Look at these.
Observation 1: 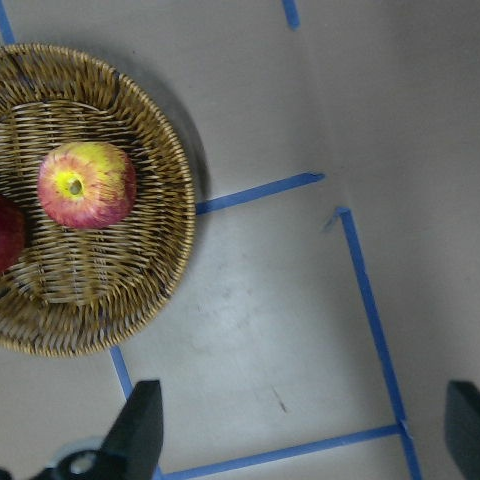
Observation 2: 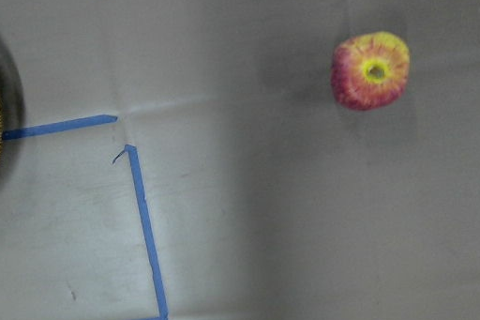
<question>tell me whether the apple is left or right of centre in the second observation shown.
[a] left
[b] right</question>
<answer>b</answer>
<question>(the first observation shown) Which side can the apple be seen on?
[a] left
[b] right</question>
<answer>a</answer>
